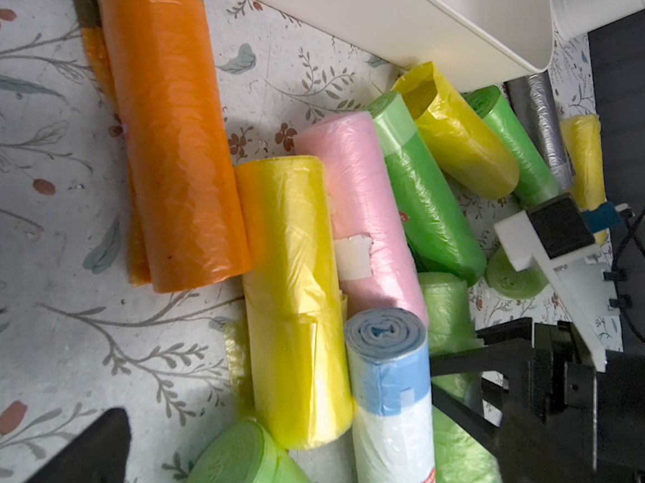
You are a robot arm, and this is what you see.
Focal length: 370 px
If the camera swivels sideways, in which direction, left or right, does the green roll located at (441, 241) get centred before it is lost? -> Right.
After turning this image 90 degrees to the right, is the green roll located at (441, 241) in the top or bottom half? -> Bottom.
Which side edge of the image does the yellow roll located at (301, 388) fail to be nearer to than the orange roll located at (154, 15), left or right? -> Left.
If you slide a card upward over the picture from the bottom, which of the green roll located at (441, 241) or the orange roll located at (154, 15) disappears later? -> The orange roll.
To move the orange roll located at (154, 15) toward the frame edge it is already nearest, should the wrist yaw left or right? -> Right.
